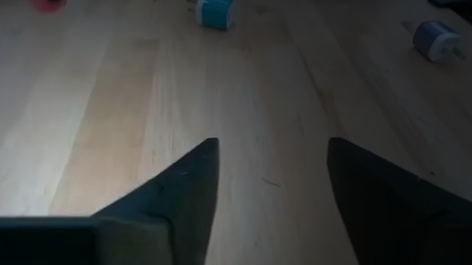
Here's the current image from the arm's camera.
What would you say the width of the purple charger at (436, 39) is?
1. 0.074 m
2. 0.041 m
2
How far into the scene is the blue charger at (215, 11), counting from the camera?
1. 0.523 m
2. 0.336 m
2
